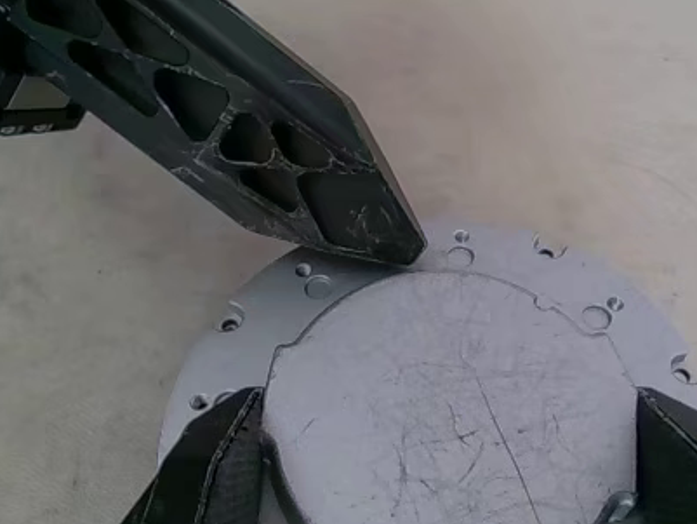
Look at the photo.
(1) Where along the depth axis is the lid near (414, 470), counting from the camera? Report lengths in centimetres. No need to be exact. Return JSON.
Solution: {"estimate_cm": 9}
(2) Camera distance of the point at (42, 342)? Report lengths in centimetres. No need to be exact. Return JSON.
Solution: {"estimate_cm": 15}
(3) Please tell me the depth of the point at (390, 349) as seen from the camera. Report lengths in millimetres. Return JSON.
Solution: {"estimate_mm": 105}
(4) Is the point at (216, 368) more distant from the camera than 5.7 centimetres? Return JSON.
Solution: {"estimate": true}
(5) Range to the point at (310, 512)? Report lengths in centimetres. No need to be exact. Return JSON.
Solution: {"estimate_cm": 9}
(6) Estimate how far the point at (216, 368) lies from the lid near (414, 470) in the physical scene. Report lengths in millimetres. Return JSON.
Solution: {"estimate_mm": 36}
